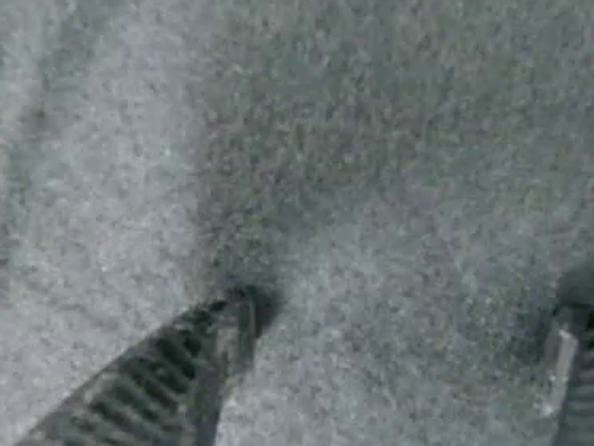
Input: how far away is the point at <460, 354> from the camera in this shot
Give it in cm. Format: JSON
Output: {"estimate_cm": 11.8}
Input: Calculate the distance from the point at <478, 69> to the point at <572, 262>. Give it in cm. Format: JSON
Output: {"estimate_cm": 3.4}
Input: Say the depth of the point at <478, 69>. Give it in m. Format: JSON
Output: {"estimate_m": 0.097}
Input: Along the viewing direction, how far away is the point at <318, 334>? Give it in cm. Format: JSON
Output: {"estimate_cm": 11.8}
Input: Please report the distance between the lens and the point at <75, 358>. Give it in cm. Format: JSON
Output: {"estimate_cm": 12.4}
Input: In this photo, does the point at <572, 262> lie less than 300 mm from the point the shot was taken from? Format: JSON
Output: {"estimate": true}
